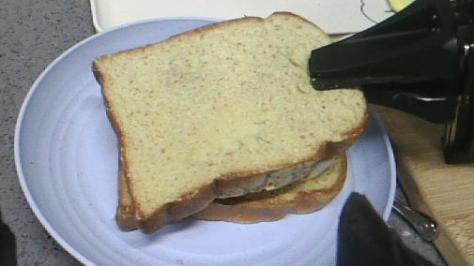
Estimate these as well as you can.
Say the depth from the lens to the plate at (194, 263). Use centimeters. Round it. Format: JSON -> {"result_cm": 25}
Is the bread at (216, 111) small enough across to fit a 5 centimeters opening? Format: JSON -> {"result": false}
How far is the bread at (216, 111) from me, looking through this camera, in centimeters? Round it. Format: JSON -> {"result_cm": 25}
